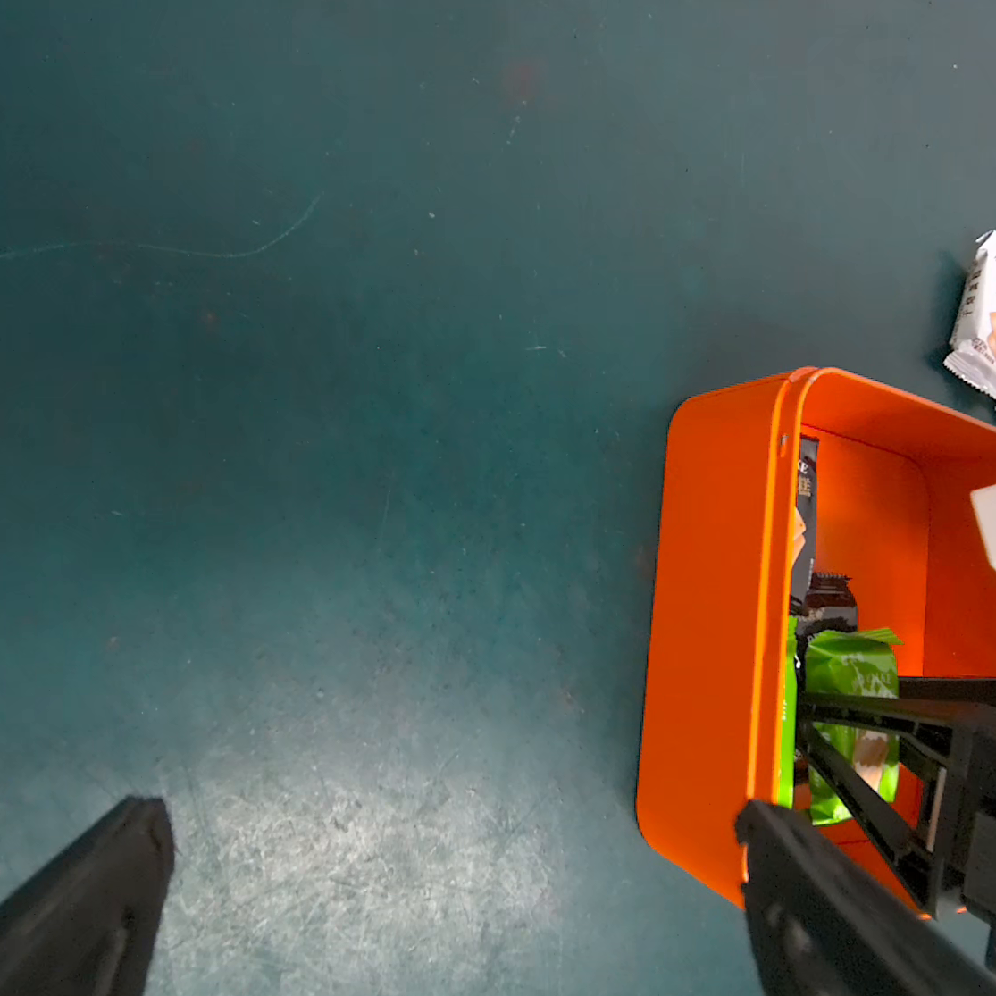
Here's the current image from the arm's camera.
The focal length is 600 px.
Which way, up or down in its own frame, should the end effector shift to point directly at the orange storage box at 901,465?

down

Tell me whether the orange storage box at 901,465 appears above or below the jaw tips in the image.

above

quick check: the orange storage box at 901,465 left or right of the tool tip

right

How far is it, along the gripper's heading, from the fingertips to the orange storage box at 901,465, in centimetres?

approximately 22.1 centimetres

